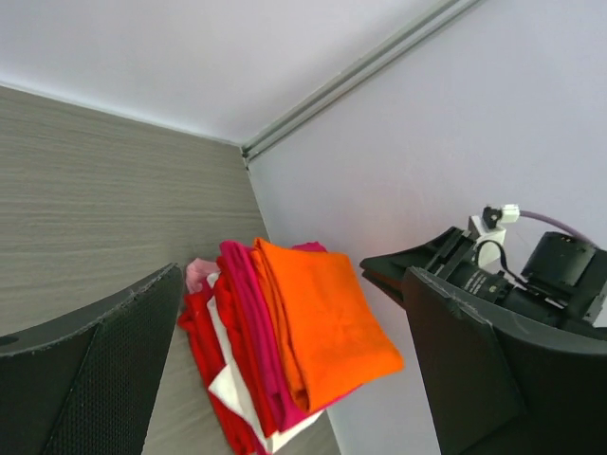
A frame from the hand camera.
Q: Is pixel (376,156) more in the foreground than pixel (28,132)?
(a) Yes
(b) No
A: (b)
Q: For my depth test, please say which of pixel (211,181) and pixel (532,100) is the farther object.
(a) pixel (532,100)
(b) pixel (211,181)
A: (b)
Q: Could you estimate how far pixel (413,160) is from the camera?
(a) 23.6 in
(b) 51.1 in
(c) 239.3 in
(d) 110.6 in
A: (a)
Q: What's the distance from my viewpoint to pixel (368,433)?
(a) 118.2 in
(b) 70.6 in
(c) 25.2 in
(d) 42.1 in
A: (c)
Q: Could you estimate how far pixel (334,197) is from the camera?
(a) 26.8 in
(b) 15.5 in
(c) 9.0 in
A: (a)
